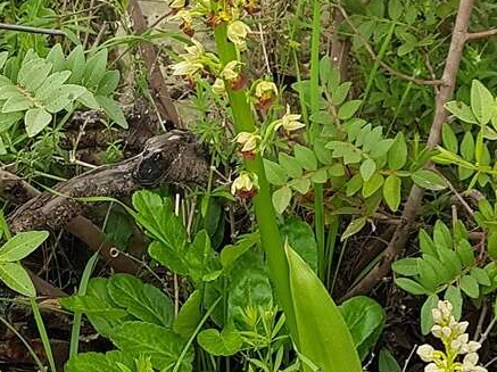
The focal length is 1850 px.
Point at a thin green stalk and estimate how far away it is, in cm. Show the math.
Position in the image: (264, 191)
Edges: (222, 25), (293, 336)
Apparent span = √((293 − 222)² + (336 − 25)²) = 319 px
Real span ≈ 20.8 cm
Distance from the camera = focal length × real span ÷ apparent span = 1850 × 20.8 ÷ 319 = 120.6 cm
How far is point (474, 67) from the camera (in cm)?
149.4
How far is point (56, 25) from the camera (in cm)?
159.6
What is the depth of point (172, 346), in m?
1.356
